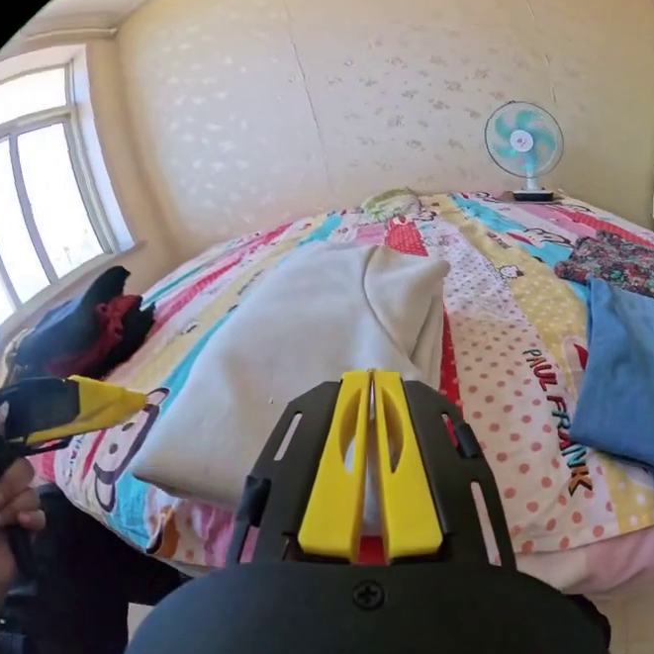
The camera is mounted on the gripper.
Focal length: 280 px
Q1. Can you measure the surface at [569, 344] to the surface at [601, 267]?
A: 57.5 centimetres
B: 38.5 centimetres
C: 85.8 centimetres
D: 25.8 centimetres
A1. D

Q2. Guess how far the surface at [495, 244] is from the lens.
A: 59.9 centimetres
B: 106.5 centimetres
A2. A

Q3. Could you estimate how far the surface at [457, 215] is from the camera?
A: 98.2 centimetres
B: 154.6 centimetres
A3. A

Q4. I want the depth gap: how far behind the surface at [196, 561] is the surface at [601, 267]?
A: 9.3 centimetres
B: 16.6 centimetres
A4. B

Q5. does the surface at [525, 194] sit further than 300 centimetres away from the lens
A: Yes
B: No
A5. B

